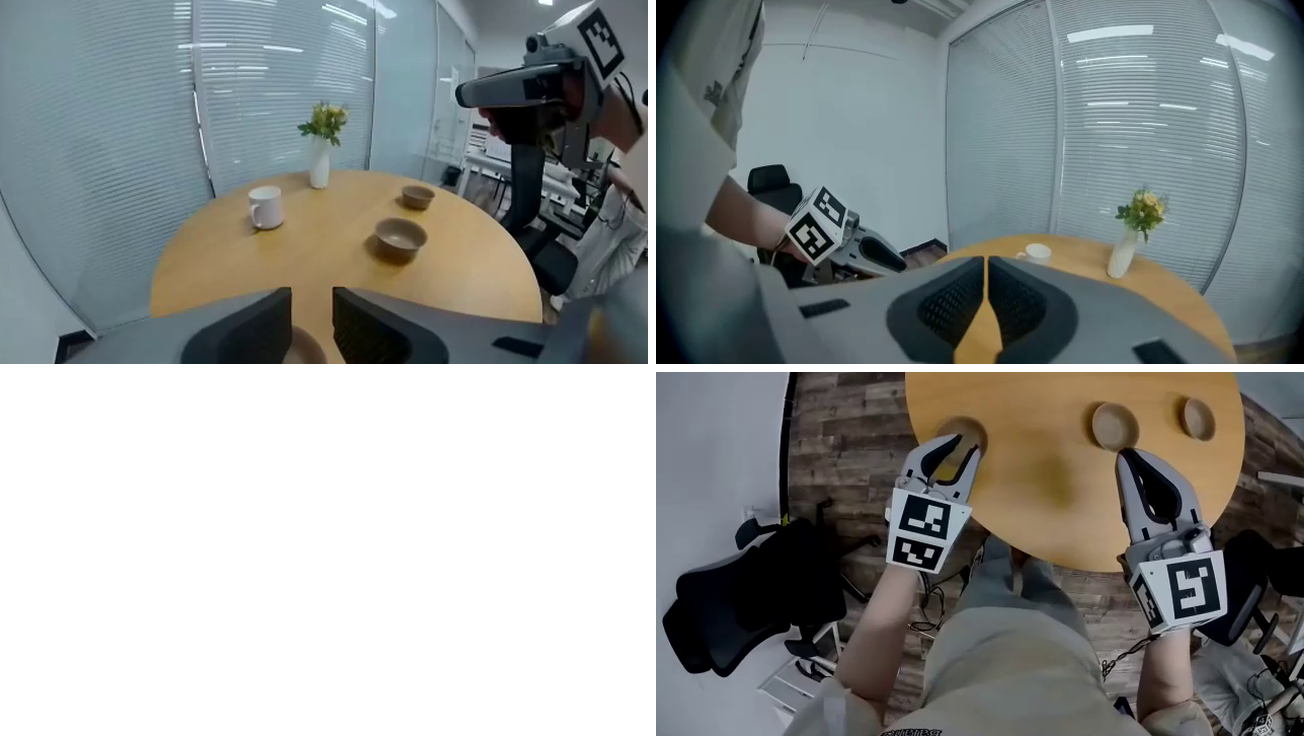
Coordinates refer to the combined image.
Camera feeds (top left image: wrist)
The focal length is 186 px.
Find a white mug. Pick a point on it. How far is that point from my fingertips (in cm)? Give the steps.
Where the fingertips would meet: at (322, 283), depth: about 11.0 cm
White mug: at (266, 208), depth: about 44.5 cm
Forward = object depth - fingertip depth = 44.5 - 11.0 = 33.5 cm
Right of the fingertips: about -11.0 cm
Down from the fingertips: about -2.7 cm
Straight-line distance = sqrt(forward^2 + right^2 + down^2) = sqrt(33.5^2 + (-11.0)^2 + (-2.7)^2) = 35.4 cm
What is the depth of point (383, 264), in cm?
36.0
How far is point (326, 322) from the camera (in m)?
0.26
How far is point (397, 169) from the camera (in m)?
1.66
